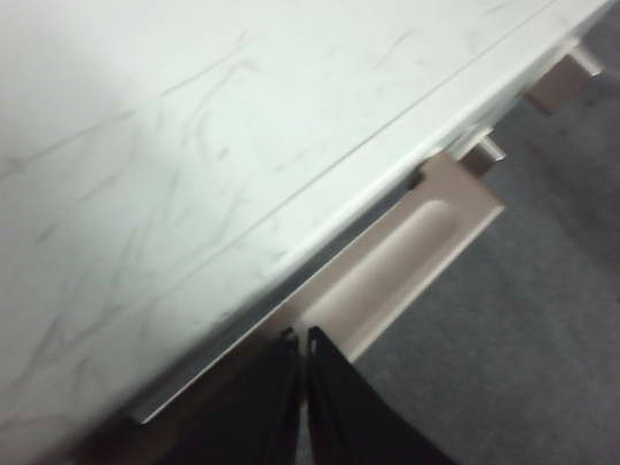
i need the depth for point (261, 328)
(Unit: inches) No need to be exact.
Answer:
5 inches.
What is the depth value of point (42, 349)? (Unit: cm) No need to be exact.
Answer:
10 centimetres.
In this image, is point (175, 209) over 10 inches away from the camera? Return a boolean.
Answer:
False
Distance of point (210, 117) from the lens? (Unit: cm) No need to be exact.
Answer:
13 centimetres.
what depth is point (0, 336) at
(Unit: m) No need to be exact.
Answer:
0.10 metres.
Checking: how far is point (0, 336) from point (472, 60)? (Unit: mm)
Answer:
148 millimetres.
